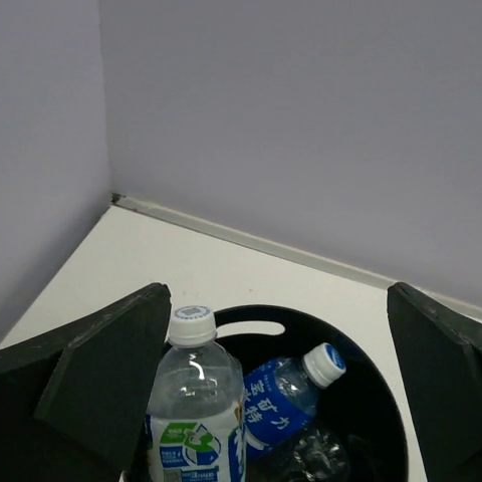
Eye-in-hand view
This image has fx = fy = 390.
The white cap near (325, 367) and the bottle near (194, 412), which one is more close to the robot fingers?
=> The bottle.
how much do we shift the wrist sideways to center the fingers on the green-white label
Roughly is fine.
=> Left 6 centimetres.
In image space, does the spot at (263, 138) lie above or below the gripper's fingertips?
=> Above.
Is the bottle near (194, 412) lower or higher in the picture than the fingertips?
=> Lower.
